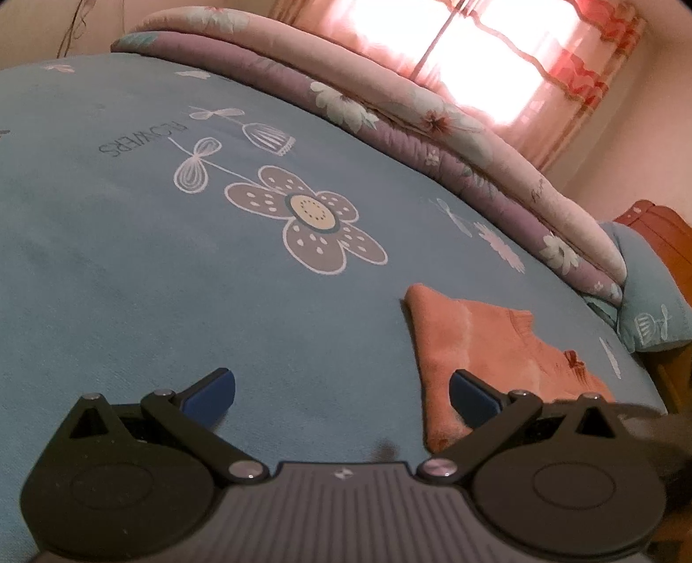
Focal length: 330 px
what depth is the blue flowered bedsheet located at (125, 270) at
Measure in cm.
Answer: 16.8 centimeters.
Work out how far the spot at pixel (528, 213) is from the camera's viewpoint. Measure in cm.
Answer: 78.0 centimeters.
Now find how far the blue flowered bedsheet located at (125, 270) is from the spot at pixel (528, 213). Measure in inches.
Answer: 35.2 inches.
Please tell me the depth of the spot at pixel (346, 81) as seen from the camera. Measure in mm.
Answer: 687 millimeters.
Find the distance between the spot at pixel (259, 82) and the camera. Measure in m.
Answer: 0.677 meters.
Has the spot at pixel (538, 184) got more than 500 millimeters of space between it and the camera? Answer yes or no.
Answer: Yes.
